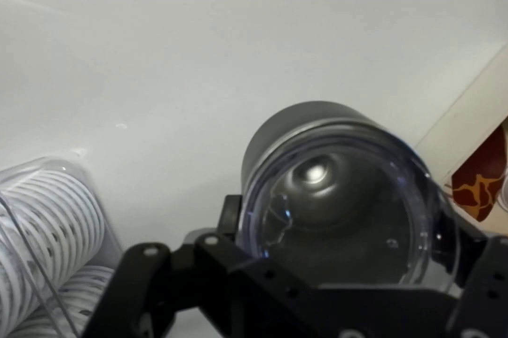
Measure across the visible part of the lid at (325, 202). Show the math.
Actual span ~ 8.5 cm
Endpoints: (244, 199), (449, 207)
Span in pixels = sqrt((449 - 244)**2 + (207 - 199)**2) = 205 px
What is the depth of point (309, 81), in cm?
27.6
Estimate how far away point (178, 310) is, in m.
0.115
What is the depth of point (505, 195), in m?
0.296
